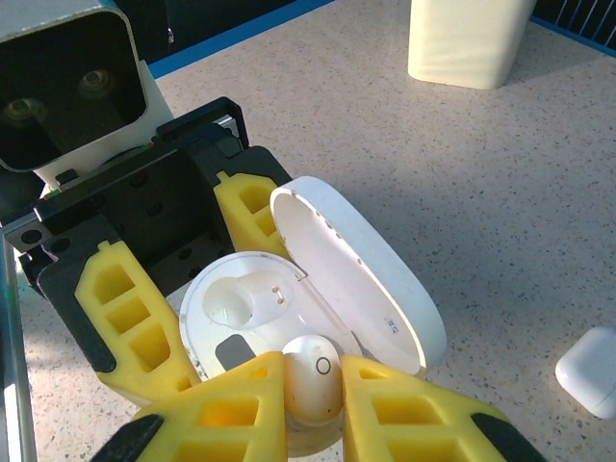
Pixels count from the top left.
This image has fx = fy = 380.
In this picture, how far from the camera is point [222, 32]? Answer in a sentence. From the viewpoint of this photo, point [222, 32] is 62.6 cm away.
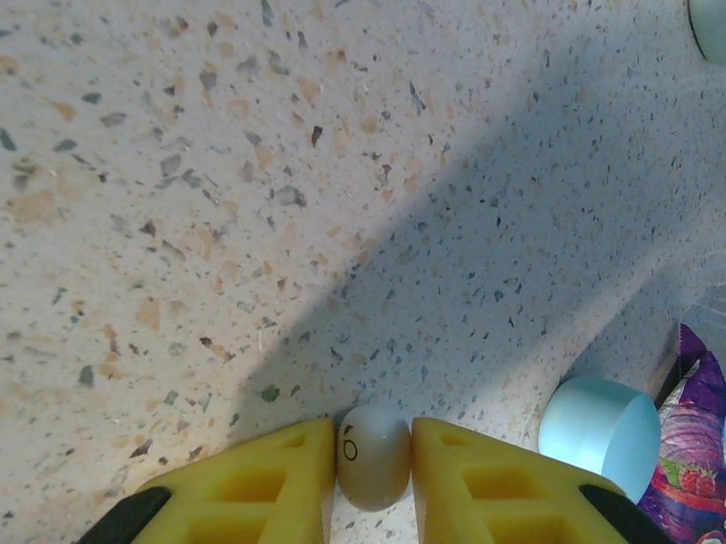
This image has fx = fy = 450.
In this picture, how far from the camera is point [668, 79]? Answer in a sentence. From the viewpoint of this photo, point [668, 79] is 17.1 cm away.
